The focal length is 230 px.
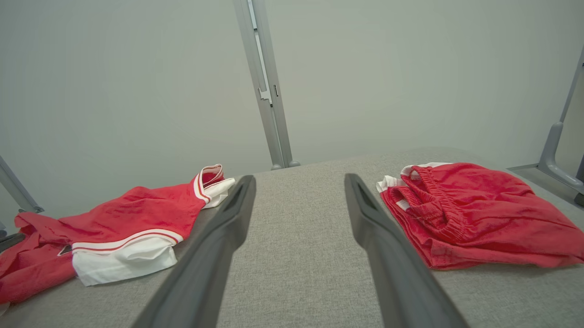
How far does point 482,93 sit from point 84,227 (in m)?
1.05

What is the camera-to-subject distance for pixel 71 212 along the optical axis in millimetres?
477

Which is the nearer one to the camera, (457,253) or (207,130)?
(457,253)

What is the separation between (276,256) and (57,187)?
1017 millimetres

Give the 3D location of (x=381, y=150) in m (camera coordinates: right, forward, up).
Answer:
(0.319, 0.785, 0.048)

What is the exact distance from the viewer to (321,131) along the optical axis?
0.75 meters

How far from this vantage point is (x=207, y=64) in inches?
25.58

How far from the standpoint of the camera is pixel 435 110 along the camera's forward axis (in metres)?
0.72

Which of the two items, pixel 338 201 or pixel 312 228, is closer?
pixel 312 228

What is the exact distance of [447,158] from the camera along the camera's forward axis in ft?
1.39

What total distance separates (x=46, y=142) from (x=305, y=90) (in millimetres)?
904

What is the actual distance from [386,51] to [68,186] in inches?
47.21

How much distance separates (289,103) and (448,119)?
0.53 meters

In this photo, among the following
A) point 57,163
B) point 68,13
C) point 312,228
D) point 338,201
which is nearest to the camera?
point 312,228

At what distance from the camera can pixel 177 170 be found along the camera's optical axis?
792mm

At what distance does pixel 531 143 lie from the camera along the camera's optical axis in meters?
0.78

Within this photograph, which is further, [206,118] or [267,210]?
[206,118]

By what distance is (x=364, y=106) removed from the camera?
71.8 centimetres

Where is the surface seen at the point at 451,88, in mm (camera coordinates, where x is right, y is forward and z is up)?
(513, 693, 243)

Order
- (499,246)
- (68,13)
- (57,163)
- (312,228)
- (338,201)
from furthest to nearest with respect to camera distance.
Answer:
(57,163)
(68,13)
(338,201)
(312,228)
(499,246)

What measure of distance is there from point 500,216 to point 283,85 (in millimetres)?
607

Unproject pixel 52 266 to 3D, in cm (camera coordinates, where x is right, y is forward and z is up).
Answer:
(-30.0, 26.5, -12.9)

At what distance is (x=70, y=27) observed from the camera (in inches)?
23.26
